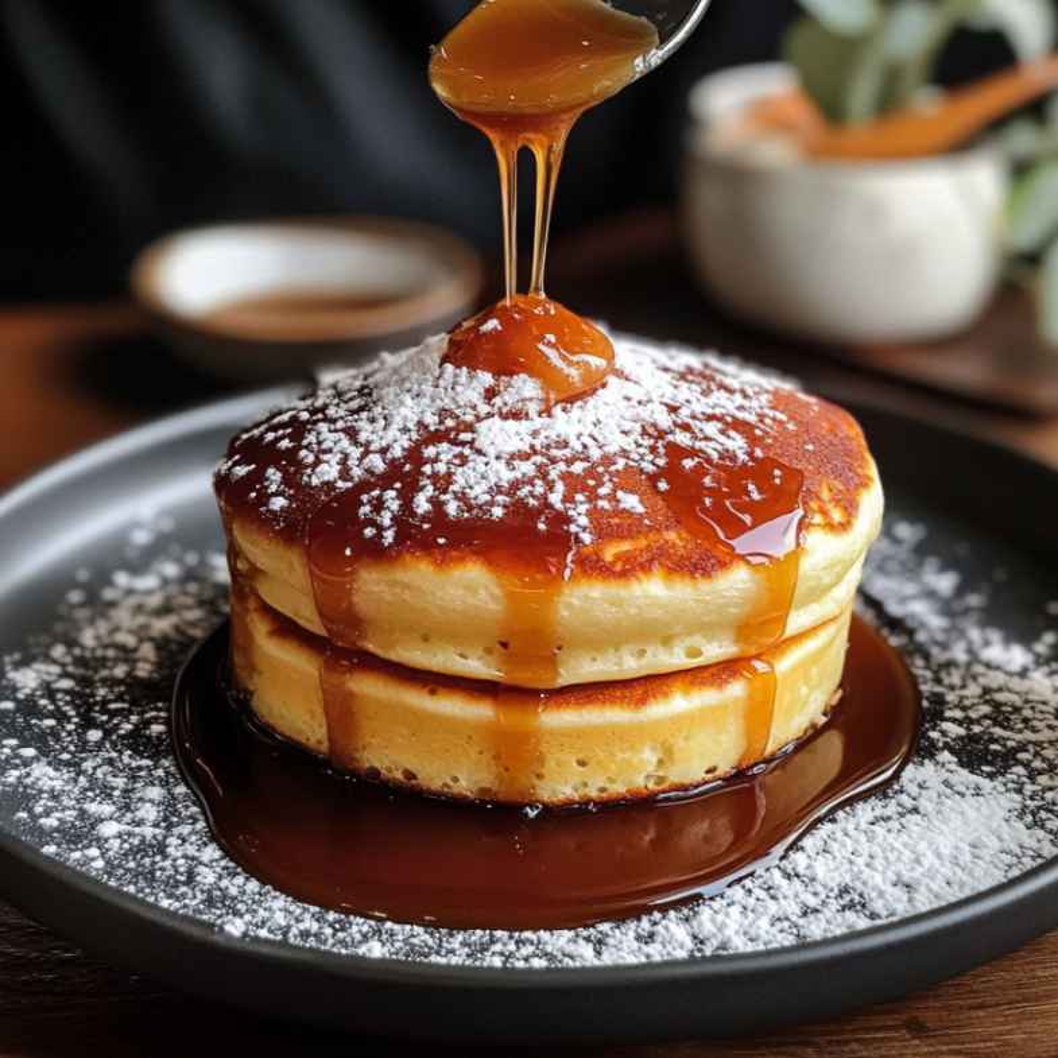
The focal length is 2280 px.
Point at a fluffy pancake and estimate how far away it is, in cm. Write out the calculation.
Pixel: (557, 510)
Endpoints: (223, 510), (880, 515)
Apparent span = sqrt((880 - 223)^2 + (515 - 510)^2) = 657 px
Physical span ≈ 11.0 cm
Depth = focal length * physical span / apparent span = 2280 * 11.0 / 657 = 38.2 cm
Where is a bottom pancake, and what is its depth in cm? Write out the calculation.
Pixel: (523, 720)
Endpoints: (237, 688), (814, 725)
Apparent span = sqrt((814 - 237)^2 + (725 - 688)^2) = 578 px
Physical span ≈ 9.8 cm
Depth = focal length * physical span / apparent span = 2280 * 9.8 / 578 = 38.7 cm
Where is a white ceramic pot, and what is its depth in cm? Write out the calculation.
Pixel: (837, 228)
Endpoints: (683, 179), (996, 279)
Apparent span = sqrt((996 - 683)^2 + (279 - 179)^2) = 329 px
Physical span ≈ 8.9 cm
Depth = focal length * physical span / apparent span = 2280 * 8.9 / 329 = 61.7 cm
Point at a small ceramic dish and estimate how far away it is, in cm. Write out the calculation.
Pixel: (303, 290)
Endpoints: (139, 301), (481, 279)
Apparent span = sqrt((481 - 139)^2 + (301 - 279)^2) = 343 px
Physical span ≈ 9.5 cm
Depth = focal length * physical span / apparent span = 2280 * 9.5 / 343 = 63.1 cm
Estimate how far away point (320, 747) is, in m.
0.397
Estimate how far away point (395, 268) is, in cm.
64.2
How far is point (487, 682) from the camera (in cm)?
38.2
